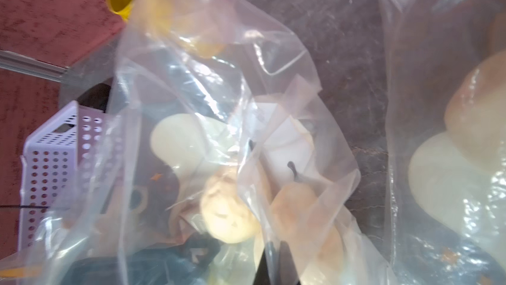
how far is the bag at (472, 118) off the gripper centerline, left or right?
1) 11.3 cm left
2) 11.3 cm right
2)
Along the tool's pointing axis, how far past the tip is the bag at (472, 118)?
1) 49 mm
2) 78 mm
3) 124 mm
1)
